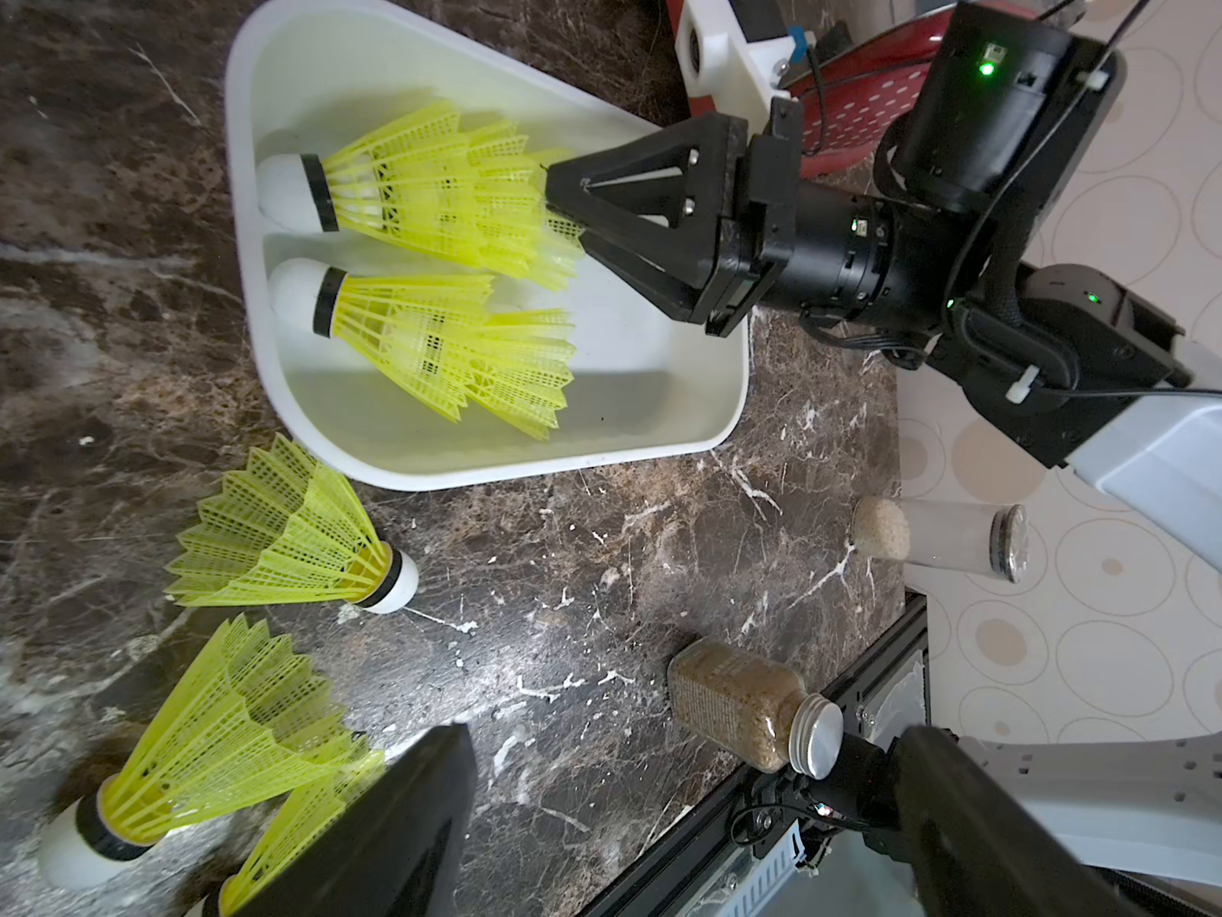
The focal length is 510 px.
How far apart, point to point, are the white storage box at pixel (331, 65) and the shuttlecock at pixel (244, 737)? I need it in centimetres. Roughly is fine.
about 22 centimetres

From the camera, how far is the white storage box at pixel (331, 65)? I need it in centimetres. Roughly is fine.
about 18 centimetres

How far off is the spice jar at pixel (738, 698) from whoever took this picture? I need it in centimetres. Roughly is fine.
about 32 centimetres

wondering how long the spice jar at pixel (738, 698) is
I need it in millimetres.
about 119 millimetres

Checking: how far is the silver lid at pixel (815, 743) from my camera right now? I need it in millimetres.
about 302 millimetres

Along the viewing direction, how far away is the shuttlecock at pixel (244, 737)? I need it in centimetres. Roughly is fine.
about 16 centimetres

